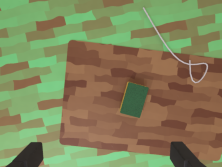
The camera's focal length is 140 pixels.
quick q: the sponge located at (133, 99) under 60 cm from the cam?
yes
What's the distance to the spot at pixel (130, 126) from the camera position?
approximately 42.1 cm
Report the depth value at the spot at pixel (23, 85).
approximately 40.3 cm
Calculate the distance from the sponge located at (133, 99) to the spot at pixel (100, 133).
approximately 14.9 cm
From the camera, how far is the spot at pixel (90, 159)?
approximately 43.0 cm
